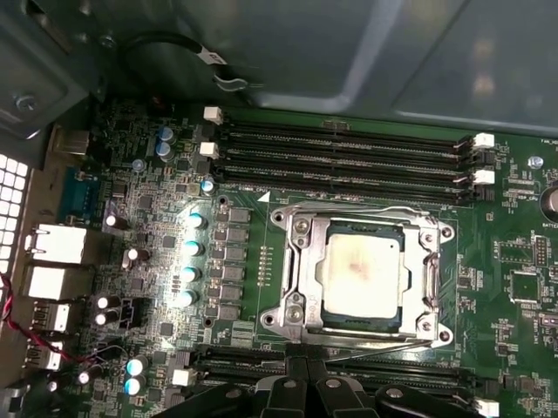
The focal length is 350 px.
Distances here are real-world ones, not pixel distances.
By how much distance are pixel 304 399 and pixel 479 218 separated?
6.08 inches

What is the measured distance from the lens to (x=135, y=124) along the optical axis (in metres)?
0.200

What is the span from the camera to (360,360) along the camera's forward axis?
0.588ft

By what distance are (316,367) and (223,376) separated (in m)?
0.071

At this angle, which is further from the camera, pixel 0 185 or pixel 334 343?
pixel 334 343

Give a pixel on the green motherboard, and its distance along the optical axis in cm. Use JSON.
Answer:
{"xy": [173, 227], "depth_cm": 19.1}

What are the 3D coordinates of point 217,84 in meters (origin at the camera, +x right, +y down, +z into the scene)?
(-0.033, -0.069, 0.184)

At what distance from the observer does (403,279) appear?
182 millimetres

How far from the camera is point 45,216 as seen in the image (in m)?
0.169

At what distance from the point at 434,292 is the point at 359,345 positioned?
1.92 inches

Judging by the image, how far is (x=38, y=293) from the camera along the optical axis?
0.156m

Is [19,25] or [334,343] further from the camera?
[334,343]

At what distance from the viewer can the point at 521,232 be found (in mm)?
194

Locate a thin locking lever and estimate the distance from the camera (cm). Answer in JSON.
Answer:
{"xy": [374, 352], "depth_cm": 18.0}

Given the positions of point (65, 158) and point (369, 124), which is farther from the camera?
point (369, 124)

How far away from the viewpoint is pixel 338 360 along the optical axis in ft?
0.586

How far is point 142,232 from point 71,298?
0.047 m

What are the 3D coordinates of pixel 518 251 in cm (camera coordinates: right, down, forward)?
(13.5, 2.1, 19.2)

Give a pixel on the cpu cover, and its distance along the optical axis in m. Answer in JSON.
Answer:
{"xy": [305, 260], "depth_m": 0.183}

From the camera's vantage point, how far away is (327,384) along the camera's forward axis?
0.345 ft
